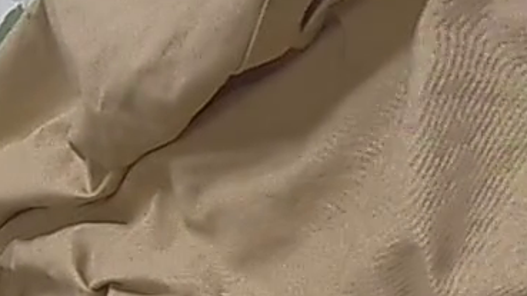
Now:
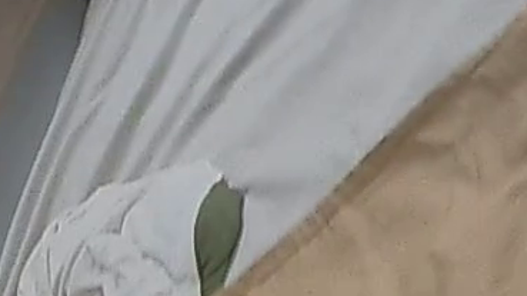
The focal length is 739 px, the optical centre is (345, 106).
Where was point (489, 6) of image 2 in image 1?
out of view
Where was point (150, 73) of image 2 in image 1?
out of view
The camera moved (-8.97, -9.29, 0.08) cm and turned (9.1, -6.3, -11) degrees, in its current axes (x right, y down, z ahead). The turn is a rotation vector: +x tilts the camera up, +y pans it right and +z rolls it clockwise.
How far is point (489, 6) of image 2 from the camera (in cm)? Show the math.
Same point in image 1: out of view, so can't triangulate
Depth by eye ~ 46.6 cm
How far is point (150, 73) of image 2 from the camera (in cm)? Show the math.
Same point in image 1: out of view, so can't triangulate
Depth by eye ~ 90.0 cm
